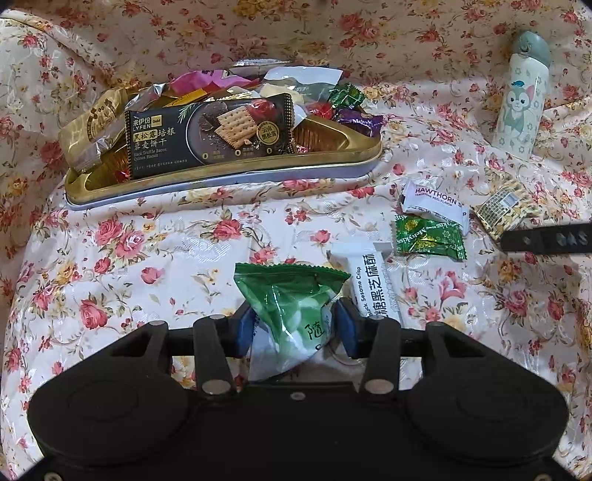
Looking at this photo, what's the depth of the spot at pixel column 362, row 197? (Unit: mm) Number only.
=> 217
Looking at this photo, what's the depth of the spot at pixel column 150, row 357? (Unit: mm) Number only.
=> 68
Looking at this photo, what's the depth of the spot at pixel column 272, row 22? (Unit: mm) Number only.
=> 248
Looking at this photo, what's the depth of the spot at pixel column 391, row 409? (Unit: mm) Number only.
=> 52
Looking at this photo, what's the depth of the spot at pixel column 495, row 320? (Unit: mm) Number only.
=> 161
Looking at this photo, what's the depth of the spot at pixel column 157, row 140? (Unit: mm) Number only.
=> 185
